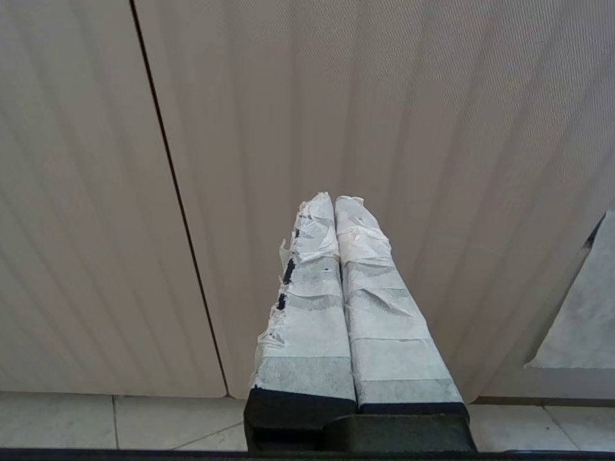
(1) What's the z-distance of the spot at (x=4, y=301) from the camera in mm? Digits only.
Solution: 524
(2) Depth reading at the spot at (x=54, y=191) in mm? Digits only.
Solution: 402
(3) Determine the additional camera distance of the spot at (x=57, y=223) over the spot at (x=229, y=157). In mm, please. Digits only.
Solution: 59
